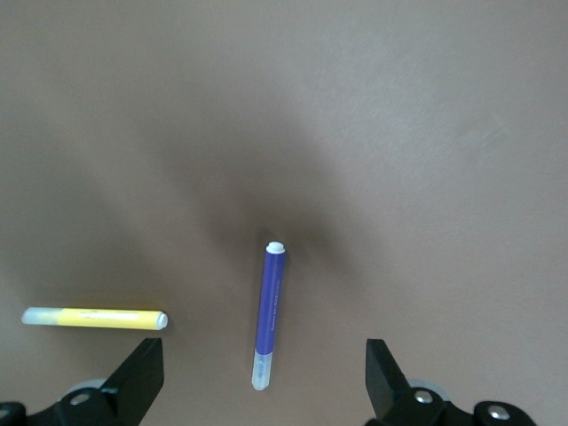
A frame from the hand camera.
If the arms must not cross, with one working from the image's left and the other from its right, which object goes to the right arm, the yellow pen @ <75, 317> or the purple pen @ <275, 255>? the purple pen
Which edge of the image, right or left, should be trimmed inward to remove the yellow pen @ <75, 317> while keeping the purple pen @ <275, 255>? left
